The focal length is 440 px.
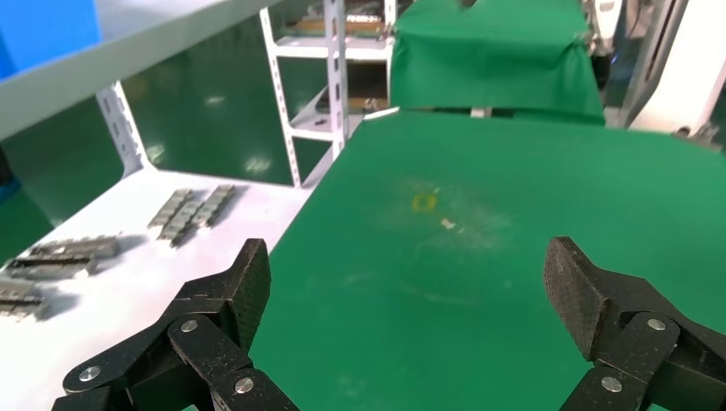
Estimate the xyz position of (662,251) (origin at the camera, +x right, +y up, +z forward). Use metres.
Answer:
(0.370, -0.057, 0.521)

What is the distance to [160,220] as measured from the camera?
810mm

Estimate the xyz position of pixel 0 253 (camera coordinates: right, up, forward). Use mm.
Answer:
(-1652, -221, 2007)

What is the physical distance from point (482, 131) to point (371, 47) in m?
1.035

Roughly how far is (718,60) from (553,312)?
5.753ft

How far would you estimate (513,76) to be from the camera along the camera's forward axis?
4.231 ft

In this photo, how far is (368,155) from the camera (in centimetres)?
73.2

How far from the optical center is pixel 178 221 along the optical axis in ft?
2.643

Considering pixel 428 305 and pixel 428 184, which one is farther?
pixel 428 184

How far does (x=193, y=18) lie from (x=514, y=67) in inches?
44.06

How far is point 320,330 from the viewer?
443mm

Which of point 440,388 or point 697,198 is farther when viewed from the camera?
point 697,198

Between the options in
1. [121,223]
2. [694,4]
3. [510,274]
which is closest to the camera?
[510,274]

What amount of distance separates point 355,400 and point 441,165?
422 mm

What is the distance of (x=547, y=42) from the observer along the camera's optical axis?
1219 millimetres

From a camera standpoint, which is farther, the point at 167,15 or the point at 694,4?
the point at 694,4

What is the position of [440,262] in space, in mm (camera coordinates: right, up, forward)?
(94, -69, 520)

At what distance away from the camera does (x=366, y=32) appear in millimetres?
1774

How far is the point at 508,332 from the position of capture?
43.2 cm

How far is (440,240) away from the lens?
55.5 centimetres

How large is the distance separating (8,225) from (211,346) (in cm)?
270.2

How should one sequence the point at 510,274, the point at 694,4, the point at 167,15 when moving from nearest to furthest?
the point at 167,15
the point at 510,274
the point at 694,4

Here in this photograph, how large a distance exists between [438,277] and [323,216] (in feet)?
0.614
